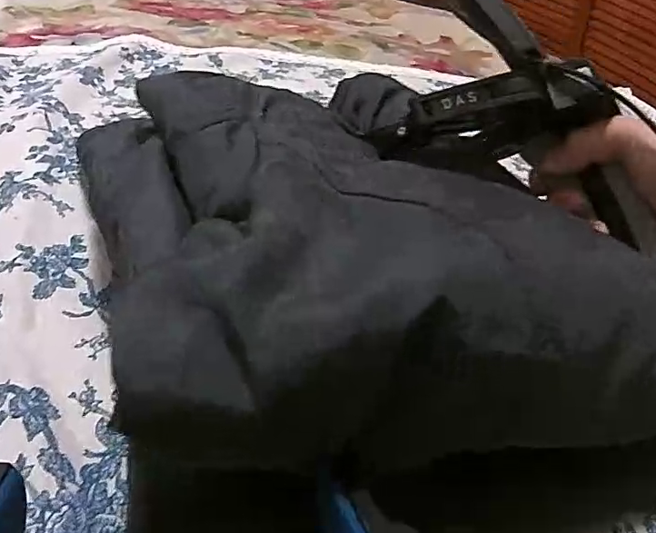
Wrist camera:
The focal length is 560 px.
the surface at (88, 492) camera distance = 13.8cm.
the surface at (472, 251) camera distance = 12.1cm.
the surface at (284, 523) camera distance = 14.6cm.
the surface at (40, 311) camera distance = 20.3cm.
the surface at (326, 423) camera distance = 10.3cm.
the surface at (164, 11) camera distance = 85.2cm.
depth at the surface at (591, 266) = 13.9cm.
